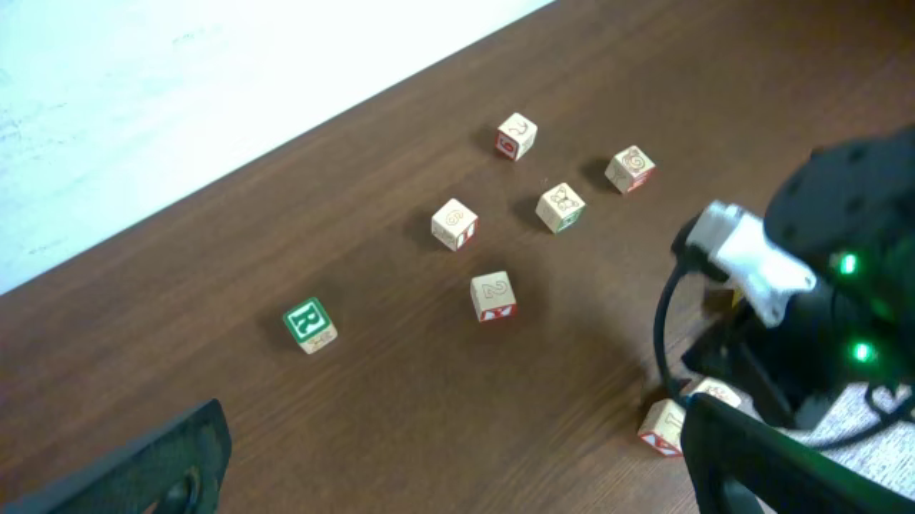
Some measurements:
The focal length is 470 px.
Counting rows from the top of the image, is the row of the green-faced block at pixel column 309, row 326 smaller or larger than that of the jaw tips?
smaller
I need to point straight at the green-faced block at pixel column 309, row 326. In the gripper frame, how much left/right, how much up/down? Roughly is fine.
left 5 in, then down 6 in
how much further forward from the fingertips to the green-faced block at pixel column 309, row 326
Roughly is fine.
about 9 in
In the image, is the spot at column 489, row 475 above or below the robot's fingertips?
below
